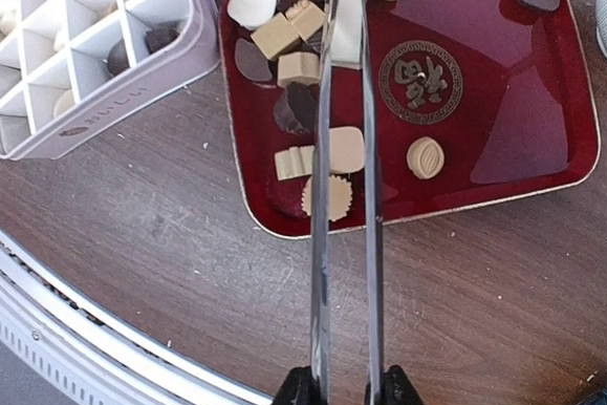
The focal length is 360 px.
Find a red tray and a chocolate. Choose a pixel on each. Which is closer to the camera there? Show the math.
Red tray: at (503, 121), depth ≈ 21.8 cm
Chocolate: at (299, 69), depth ≈ 19.1 cm
Compare the depths: 19.1 < 21.8
Closer: chocolate
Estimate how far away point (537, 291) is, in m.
0.230
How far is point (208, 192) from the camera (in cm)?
22.4
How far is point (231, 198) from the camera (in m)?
0.224
